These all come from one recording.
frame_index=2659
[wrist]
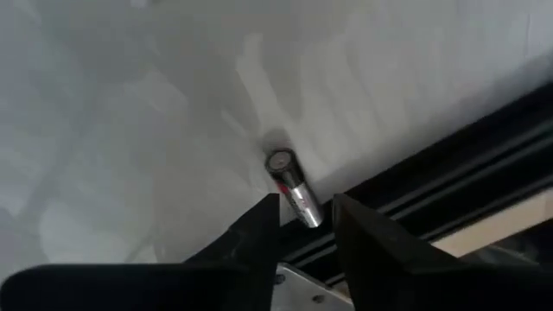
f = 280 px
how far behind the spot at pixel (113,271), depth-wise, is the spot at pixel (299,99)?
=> 3.1 inches
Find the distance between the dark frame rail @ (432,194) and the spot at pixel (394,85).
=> 3.1 inches
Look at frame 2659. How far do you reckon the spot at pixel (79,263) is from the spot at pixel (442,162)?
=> 8.1 inches
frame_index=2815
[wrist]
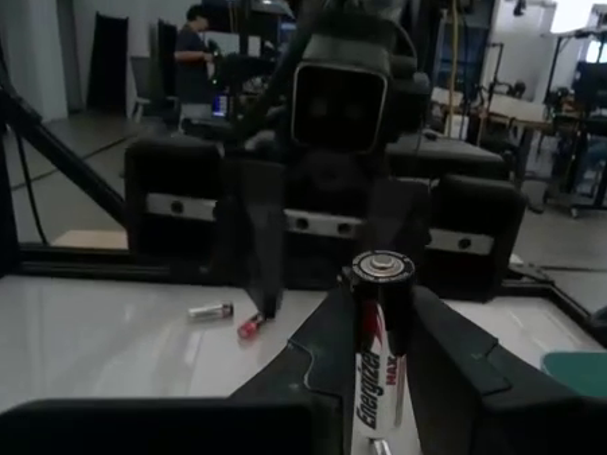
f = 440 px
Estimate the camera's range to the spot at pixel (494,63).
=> 198.1 inches
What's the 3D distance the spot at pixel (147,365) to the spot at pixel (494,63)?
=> 220.7 inches
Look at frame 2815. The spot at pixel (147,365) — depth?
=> 16.7 inches
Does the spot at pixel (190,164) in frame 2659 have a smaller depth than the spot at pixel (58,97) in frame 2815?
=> yes
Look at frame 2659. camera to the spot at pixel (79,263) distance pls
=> 6.0 inches
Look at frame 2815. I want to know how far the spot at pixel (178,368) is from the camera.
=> 16.6 inches
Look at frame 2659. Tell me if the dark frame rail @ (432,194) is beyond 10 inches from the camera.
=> no
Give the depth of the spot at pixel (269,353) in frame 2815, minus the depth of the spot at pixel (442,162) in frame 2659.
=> 11.9 inches
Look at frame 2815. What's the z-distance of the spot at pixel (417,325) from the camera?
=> 3.2 inches
